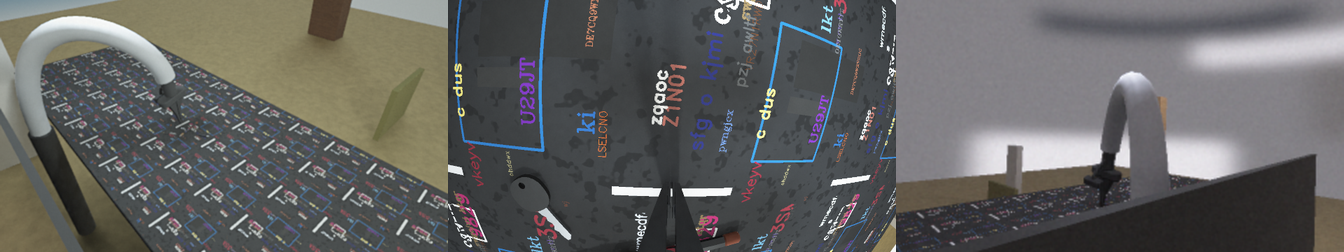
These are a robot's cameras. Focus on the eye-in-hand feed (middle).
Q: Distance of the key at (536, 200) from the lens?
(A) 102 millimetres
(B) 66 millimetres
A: (A) 102 millimetres
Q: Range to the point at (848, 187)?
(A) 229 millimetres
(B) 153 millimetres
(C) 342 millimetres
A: (B) 153 millimetres
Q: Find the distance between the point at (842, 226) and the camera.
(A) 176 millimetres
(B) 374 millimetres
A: (A) 176 millimetres
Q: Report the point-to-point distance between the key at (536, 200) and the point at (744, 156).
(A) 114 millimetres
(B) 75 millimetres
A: (A) 114 millimetres
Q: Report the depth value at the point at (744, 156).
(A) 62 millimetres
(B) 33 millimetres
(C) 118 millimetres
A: (C) 118 millimetres
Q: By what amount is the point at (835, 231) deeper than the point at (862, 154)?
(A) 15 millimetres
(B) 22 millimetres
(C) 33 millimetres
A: (C) 33 millimetres
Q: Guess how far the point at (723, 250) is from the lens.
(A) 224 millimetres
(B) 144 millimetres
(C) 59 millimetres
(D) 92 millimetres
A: (B) 144 millimetres
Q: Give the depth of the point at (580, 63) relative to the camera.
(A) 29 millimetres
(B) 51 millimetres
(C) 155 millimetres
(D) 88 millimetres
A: (D) 88 millimetres
